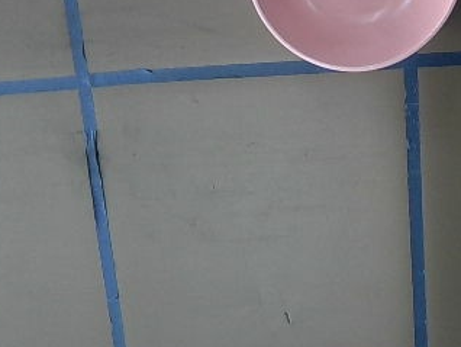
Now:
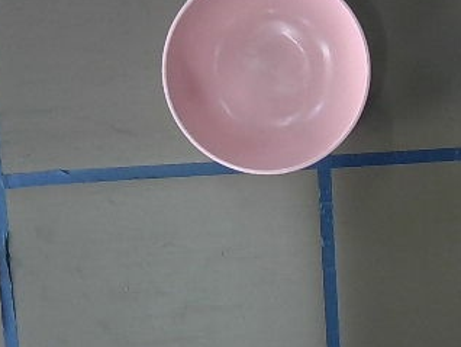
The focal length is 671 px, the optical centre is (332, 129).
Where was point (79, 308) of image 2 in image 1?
[166, 205]
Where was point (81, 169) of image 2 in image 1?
[165, 68]
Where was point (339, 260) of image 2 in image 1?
[425, 163]
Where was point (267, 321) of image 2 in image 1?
[351, 222]
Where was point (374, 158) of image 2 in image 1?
out of view
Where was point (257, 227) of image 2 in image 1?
[341, 128]
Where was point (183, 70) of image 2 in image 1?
out of view
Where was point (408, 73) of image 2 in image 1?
out of view
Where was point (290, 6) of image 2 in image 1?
out of view
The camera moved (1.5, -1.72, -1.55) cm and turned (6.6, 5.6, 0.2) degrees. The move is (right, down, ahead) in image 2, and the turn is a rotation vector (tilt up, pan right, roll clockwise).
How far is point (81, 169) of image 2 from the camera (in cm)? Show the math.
Match in image 1: (165, 68)
Lens distortion: small
Corrected for the turn = (165, 68) rotated by (-6.6, -5.6, -0.2) degrees = (94, 146)
Shift in y = 146 - 169 = -23 px
Pixels from centre = 146 - 129 = 17 px
Depth = (focal length × move down - pixels from centre × move ahead) / shift = (671 × (-1.72) - 17 × (-1.55)) / (-23) = (-1154.12 - (-26.35)) / (-23) = -1127.77 / (-23) = 49.0 cm
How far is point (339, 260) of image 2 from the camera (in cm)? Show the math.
Match in image 1: (425, 163)
Lens distortion: small
Corrected for the turn = (425, 163) rotated by (-6.6, -5.6, -0.2) degrees = (360, 240)
Shift in x = 360 - 339 = 21 px
Pixels from centre = 360 - 332 = 28 px
Depth = (focal length × move right - pixels from centre × move ahead) / shift = (671 × 1.5 - 28 × (-1.55)) / 21 = (1006.5 - (-43.4)) / 21 = 1049.9 / 21 = 50.0 cm
